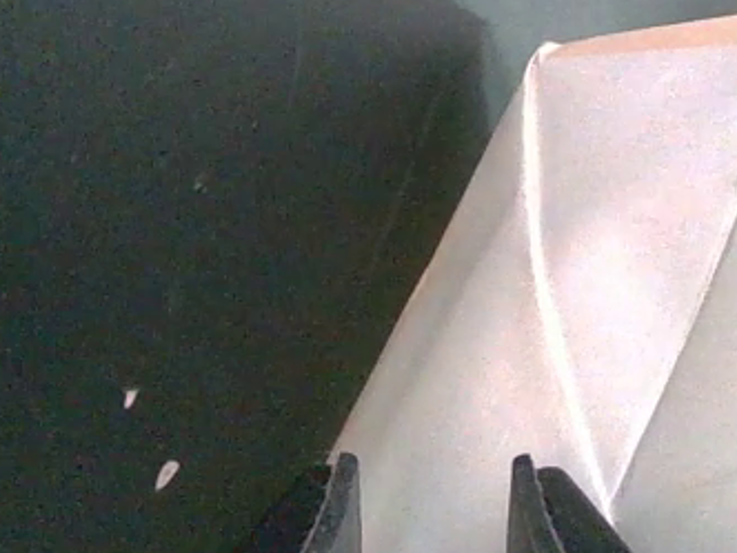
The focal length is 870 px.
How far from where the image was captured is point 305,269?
152 millimetres

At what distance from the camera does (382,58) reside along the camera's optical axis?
0.148 meters

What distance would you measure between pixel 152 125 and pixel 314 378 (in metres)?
0.064

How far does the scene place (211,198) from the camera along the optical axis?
0.426ft

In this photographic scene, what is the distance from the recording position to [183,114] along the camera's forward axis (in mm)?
120

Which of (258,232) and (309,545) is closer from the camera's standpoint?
(309,545)

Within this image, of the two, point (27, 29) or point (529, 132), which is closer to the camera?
point (27, 29)

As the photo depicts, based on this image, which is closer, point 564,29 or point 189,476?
point 189,476

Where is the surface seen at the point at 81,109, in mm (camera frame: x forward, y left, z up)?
(109, 35, 21)

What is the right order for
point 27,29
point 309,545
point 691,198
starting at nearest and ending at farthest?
point 309,545 < point 27,29 < point 691,198

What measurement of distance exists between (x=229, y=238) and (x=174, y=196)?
0.014 m

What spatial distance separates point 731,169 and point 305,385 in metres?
0.084

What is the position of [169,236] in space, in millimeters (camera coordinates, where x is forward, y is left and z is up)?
(127, 28, 6)

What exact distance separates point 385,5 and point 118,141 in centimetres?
5.3

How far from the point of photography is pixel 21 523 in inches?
4.90

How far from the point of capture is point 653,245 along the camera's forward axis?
12.7 cm

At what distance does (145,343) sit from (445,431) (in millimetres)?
51

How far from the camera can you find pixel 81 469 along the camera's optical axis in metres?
0.129

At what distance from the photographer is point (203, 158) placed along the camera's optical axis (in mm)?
126

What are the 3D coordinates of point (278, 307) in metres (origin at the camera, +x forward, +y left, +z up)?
(0.150, 0.015, -0.005)

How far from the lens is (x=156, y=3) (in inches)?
4.36

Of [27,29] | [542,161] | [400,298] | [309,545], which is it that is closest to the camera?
[309,545]

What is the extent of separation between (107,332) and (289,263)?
0.035 meters
